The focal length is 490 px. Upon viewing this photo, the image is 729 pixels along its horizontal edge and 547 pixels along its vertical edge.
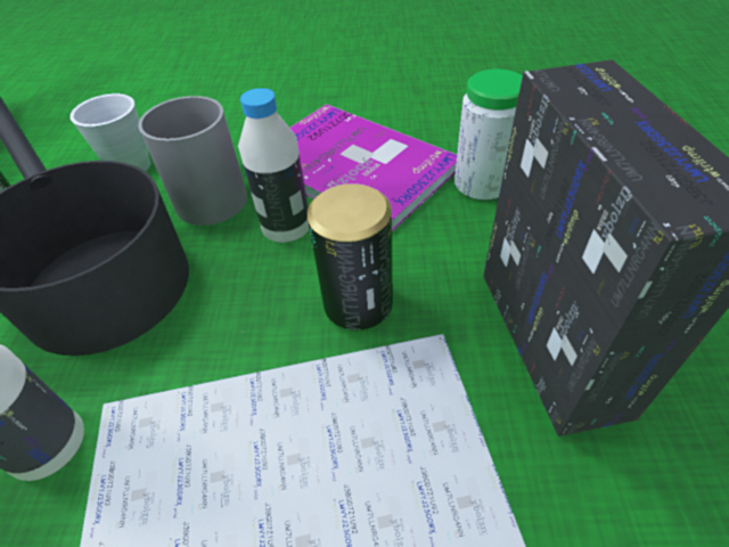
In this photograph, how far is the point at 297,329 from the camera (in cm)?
45.4

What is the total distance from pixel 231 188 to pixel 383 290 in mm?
235

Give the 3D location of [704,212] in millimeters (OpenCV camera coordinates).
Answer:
(160, -29, 230)

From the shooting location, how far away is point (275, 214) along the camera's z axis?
0.50 metres

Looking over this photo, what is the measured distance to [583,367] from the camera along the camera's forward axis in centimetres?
31.7

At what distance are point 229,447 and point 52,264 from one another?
0.994ft

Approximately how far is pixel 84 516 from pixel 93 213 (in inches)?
12.21

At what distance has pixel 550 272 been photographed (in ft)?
1.12

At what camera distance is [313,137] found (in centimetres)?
63.8

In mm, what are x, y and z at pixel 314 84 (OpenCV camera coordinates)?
(-78, -295, 768)

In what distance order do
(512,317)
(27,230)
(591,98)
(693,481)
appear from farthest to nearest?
(27,230), (512,317), (693,481), (591,98)

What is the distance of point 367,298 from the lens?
41.3 cm

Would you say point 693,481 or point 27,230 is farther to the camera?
point 27,230

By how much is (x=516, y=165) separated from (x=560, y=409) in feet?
0.60

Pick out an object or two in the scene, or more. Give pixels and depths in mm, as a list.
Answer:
- can (353, 254): 371 mm
- bottle (273, 169): 463 mm
- cup (114, 133): 573 mm
- book (369, 160): 598 mm

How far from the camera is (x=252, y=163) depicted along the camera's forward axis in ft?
1.51

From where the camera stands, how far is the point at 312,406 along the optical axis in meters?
0.40

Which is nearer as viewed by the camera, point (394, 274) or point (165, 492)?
point (165, 492)
